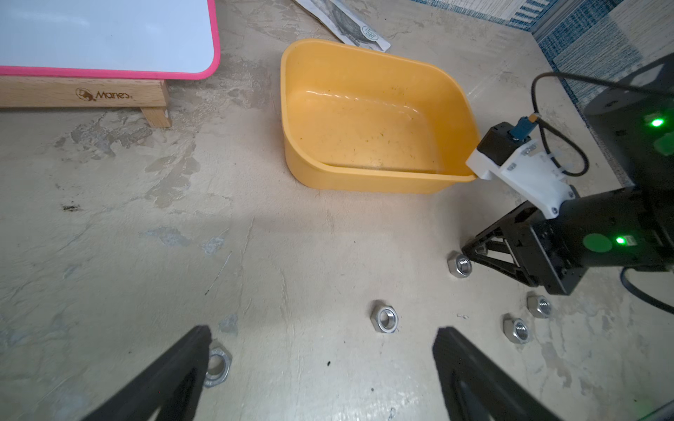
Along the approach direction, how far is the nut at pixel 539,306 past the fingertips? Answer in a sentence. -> The approach depth from the fingertips to the nut at pixel 539,306 is about 6 inches.
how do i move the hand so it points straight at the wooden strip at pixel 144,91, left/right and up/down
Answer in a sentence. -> The alignment correction needed for the wooden strip at pixel 144,91 in the tool frame is 6 inches to the left and 3 inches up.
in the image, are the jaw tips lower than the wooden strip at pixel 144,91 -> Yes.
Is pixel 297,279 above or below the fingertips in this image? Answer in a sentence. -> Pixel 297,279 appears above the fingertips in the image.
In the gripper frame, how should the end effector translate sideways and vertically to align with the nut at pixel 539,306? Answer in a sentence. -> The sideways and vertical offset from the gripper's axis to the nut at pixel 539,306 is 10 inches to the right and 6 inches down.
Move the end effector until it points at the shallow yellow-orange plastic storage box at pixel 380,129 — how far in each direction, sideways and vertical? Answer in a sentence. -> The end effector points straight at the shallow yellow-orange plastic storage box after shifting 3 inches to the right and 1 inch up.
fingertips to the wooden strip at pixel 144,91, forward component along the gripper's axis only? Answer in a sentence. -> To be level with the wooden strip at pixel 144,91, the gripper must still advance 6 inches.
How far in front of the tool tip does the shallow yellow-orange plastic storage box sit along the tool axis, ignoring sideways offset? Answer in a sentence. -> To be level with the shallow yellow-orange plastic storage box, the gripper must still advance 11 inches.
